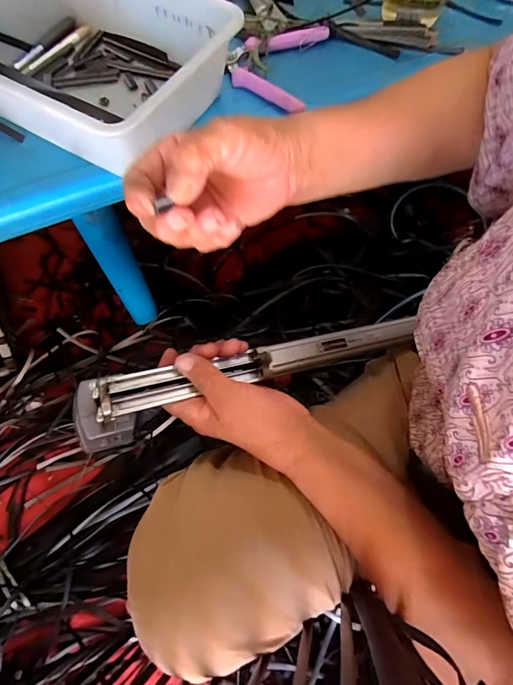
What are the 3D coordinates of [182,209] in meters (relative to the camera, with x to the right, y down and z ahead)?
(-0.044, -0.079, 0.222)

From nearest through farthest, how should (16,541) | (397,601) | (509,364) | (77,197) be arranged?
(509,364) → (397,601) → (77,197) → (16,541)

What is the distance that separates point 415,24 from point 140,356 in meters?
0.688

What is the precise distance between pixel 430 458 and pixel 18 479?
2.394 feet

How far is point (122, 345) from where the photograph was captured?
815 mm

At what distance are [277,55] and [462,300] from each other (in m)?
0.395

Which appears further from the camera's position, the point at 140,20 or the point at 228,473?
the point at 140,20

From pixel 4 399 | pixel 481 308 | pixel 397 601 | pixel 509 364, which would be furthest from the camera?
pixel 4 399

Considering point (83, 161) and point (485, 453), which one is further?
point (83, 161)

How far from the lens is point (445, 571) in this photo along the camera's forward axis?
0.266 metres

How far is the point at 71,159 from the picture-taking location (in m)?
0.372

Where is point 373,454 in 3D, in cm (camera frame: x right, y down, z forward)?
(9.5, 9.1, 34.1)

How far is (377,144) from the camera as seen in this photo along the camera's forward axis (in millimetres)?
300

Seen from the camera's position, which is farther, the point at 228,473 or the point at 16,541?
the point at 16,541

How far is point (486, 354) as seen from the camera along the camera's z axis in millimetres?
202

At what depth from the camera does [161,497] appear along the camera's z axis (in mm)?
331

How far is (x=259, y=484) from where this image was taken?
0.319 metres

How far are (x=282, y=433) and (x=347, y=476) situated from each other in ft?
0.177

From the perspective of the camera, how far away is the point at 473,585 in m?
0.264

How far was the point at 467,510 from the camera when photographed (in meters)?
0.215

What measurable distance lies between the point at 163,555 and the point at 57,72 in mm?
506

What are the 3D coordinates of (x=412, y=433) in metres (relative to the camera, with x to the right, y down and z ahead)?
(0.134, 0.078, 0.360)

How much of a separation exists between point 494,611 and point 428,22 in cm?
59.0
